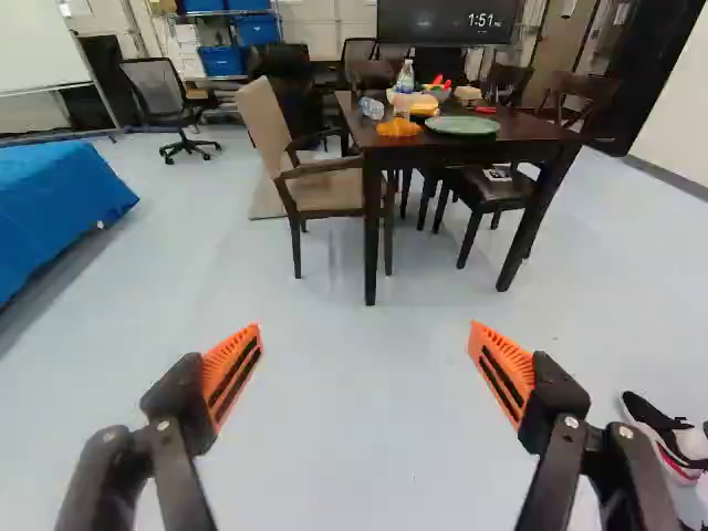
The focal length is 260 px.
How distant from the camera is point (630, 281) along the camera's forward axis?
140.3 cm

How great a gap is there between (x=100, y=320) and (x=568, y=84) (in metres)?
2.367

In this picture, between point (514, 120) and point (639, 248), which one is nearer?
point (514, 120)

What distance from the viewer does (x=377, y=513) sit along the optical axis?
710mm

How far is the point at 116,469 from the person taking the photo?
0.306 feet

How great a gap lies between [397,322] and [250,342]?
1054mm

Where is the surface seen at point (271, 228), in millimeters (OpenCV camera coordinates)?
(-628, -313, 1768)

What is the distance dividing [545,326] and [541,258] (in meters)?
0.536

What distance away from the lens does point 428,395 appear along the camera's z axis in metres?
0.952

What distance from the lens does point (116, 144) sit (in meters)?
3.325

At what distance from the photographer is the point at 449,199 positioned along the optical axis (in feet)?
6.795

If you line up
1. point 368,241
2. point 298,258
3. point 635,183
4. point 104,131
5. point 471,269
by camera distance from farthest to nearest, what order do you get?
point 104,131 > point 635,183 > point 471,269 > point 298,258 > point 368,241

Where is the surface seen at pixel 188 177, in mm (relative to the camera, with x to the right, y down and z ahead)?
(-1642, -906, 2436)

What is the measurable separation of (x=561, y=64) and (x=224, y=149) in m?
5.690

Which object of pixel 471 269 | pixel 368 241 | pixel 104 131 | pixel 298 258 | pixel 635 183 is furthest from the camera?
pixel 104 131

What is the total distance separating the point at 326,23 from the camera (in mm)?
3445

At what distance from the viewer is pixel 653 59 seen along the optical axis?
2.423m

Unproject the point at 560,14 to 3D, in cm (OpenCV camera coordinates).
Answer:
(308.1, -411.5, 399.4)

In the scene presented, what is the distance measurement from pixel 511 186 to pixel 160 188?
267.3cm

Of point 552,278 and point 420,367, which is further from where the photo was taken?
point 552,278

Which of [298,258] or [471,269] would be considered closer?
[298,258]

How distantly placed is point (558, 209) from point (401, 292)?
5.087 feet

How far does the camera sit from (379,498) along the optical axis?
0.736 m
